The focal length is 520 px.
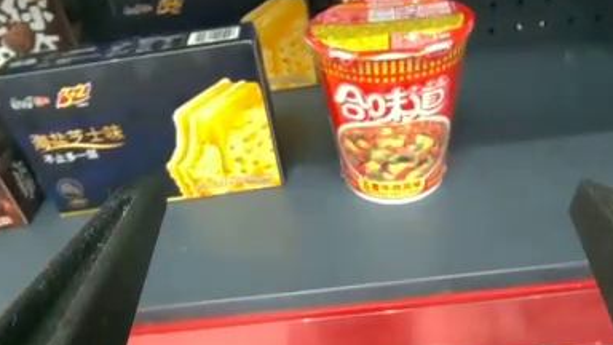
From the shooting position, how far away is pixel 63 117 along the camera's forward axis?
317mm

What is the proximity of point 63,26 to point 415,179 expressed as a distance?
1.009 ft

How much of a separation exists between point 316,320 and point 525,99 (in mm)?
268

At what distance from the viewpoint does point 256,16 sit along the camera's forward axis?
437 mm

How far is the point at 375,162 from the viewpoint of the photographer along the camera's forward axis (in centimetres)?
30.8

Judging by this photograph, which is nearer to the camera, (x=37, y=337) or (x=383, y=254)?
(x=37, y=337)

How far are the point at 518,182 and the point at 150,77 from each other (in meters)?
0.23

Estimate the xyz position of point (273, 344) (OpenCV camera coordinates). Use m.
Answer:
(-0.017, 0.089, 0.264)

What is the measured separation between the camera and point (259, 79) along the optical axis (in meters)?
0.31

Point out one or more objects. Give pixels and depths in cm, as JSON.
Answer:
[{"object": "red price strip", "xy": [344, 336], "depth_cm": 26.0}]

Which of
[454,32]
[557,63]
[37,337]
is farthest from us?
[557,63]

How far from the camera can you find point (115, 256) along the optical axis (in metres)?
0.10

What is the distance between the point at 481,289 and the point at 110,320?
0.21m

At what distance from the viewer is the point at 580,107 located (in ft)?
1.31

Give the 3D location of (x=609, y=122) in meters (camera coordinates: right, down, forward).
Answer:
(0.222, -0.037, 0.377)

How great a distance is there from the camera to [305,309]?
0.27 meters

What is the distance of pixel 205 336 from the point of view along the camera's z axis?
26.7cm

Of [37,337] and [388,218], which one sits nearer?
[37,337]
